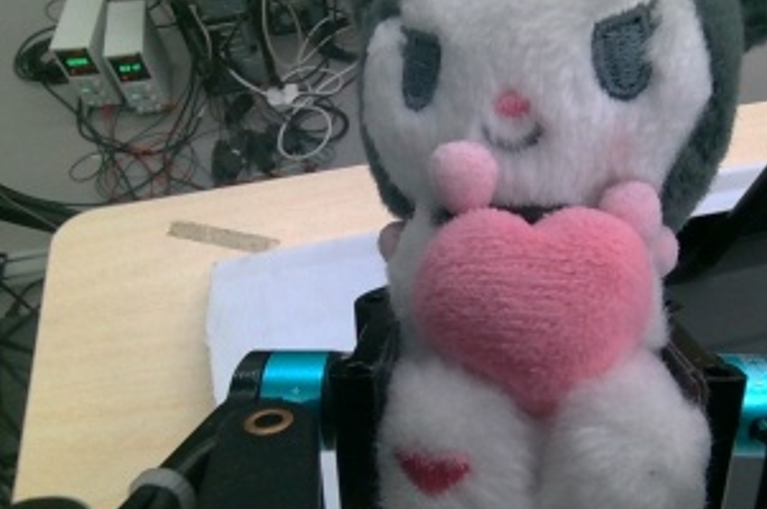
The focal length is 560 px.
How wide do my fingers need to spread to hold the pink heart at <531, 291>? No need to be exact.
About 22 millimeters.
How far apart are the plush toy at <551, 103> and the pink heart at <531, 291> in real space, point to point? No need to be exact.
About 22 millimeters.
